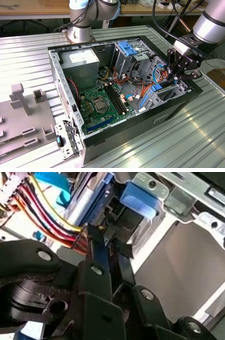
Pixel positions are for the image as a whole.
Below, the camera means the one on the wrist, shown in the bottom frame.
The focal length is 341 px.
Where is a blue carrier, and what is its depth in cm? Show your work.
Location: (138, 205)
Edge pixels: (123, 190), (156, 211)
Size in pixels = √((156 − 123)² + (211 − 190)²) = 39 px
Physical size ≈ 1.8 cm
Distance from the camera = focal length × physical size ÷ size in pixels = 341 × 1.8 ÷ 39 = 15.7 cm
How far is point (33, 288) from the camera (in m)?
0.107
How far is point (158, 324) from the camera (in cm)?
11.1
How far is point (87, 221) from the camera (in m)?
0.170
